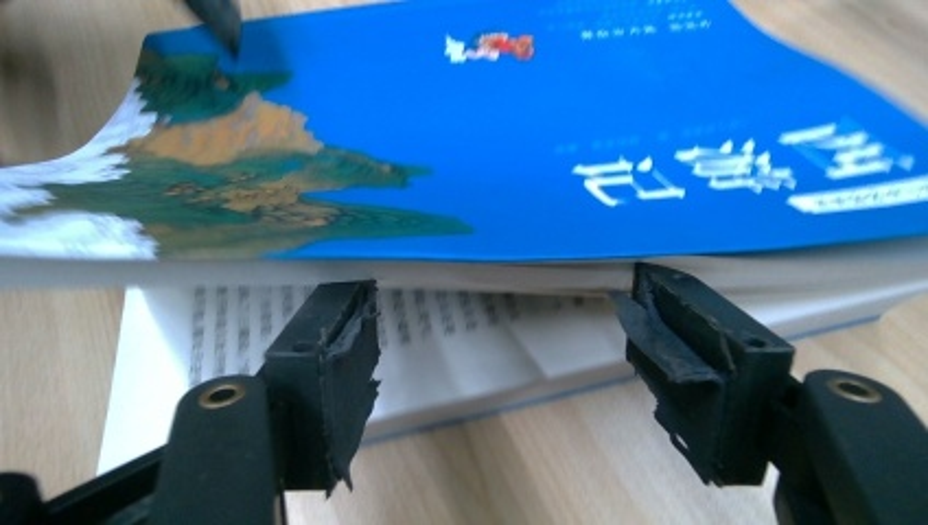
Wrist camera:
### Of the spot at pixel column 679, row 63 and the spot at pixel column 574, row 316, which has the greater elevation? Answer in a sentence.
The one that's higher is the spot at pixel column 679, row 63.

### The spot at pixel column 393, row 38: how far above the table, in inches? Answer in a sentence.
The spot at pixel column 393, row 38 is 1 in above the table.

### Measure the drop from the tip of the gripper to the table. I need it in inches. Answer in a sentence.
To bring its tips level with the table, the hand must descend 2 in.

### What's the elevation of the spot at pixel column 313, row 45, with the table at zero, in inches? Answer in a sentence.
Measured up from the table, the spot at pixel column 313, row 45 is at 1 in.

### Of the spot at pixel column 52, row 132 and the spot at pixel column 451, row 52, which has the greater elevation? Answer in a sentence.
The one that's higher is the spot at pixel column 451, row 52.

